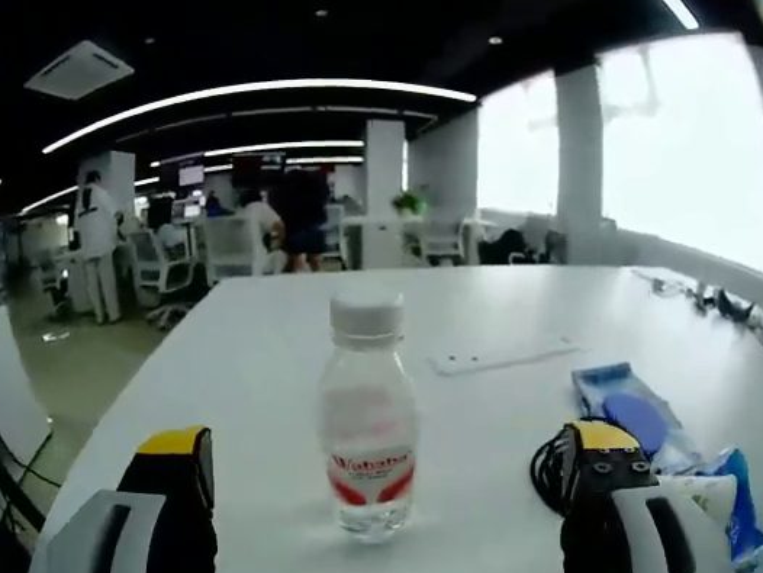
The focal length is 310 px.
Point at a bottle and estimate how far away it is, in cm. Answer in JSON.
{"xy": [369, 417], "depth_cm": 12.9}
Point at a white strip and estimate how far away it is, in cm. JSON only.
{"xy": [321, 83], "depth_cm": 316.1}
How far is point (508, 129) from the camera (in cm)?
333.9
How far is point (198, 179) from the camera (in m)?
2.66
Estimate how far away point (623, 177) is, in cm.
187.0
